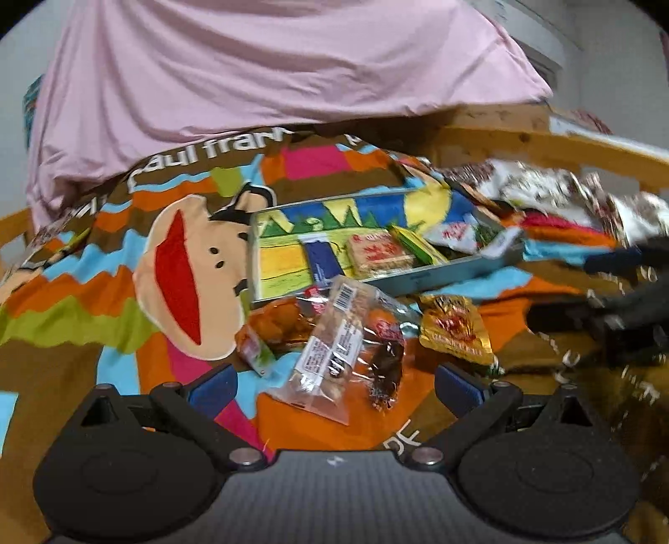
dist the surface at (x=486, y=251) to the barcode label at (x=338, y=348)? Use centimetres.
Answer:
~22 cm
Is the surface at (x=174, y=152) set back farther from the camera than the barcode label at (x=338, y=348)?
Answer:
Yep
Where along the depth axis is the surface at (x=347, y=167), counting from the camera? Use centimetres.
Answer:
~60 cm
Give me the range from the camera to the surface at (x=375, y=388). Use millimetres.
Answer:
~203 mm
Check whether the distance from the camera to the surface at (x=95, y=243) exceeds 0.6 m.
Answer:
Nope
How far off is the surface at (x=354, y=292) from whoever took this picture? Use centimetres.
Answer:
~27 cm
